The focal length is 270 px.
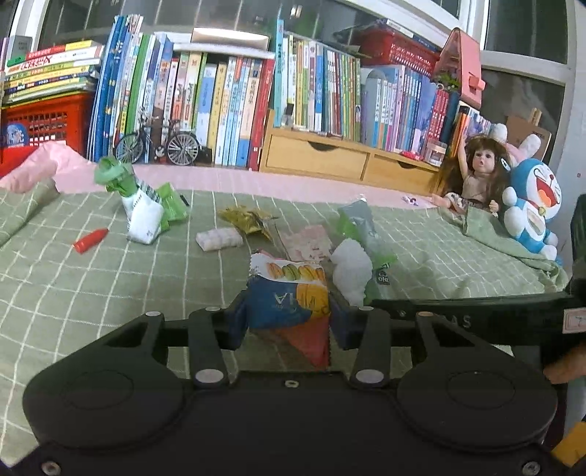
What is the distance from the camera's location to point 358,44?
2.148 feet

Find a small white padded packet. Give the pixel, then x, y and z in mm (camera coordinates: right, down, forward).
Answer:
(219, 239), at (-69, 8, 256)

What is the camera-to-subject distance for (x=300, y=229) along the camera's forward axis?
1.100ft

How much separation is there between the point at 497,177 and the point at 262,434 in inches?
27.94

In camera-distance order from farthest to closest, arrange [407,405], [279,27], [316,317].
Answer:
[279,27] > [316,317] > [407,405]

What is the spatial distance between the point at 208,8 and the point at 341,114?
1.665ft

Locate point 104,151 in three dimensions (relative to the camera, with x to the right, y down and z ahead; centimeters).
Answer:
(-35.5, -15.1, 41.6)

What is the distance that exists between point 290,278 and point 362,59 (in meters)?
0.68

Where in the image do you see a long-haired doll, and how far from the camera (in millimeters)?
(476, 172), 563 millimeters

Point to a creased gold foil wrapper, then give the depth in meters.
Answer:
(249,218), 0.287 meters

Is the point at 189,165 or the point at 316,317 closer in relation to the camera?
the point at 316,317

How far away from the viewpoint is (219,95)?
0.49 m

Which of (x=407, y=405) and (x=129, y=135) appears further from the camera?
(x=129, y=135)

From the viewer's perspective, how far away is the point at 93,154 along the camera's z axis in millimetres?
409

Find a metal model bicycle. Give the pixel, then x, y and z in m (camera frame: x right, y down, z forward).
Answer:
(160, 150), at (-0.254, -0.156, 0.472)

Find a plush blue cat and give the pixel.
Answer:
[535, 205]

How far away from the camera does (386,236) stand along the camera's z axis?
36.7cm

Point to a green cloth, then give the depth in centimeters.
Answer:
[92,293], 16.3 centimeters

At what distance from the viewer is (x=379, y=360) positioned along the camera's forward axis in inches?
2.55

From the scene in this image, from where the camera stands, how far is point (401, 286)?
26.4 cm

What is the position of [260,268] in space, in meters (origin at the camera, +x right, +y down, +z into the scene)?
(-0.016, 0.019, 0.139)

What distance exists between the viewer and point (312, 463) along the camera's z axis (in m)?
0.04

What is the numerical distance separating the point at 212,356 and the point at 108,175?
196mm
